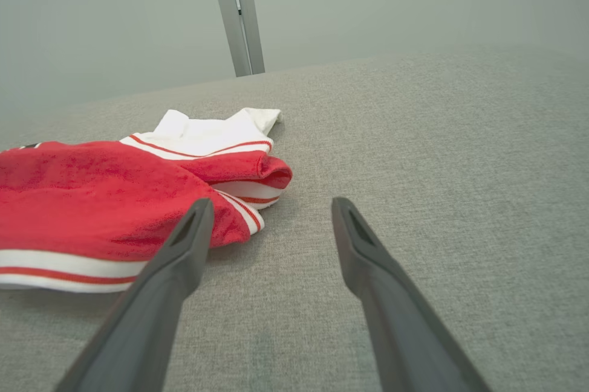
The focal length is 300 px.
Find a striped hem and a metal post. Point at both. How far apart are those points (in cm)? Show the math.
Striped hem: pixel (48, 266), depth ≈ 14.9 cm
Metal post: pixel (234, 22), depth ≈ 63.0 cm
Offset across the image ≈ 38.7 cm
Depth offset = 63.0 - 14.9 = 48.1 cm
Distance = sqrt(offset across the image^2 + depth offset^2) = sqrt(38.7^2 + 48.1^2) = 61.7 cm
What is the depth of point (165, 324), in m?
0.07
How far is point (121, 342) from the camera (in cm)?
6.1
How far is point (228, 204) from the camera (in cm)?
17.0
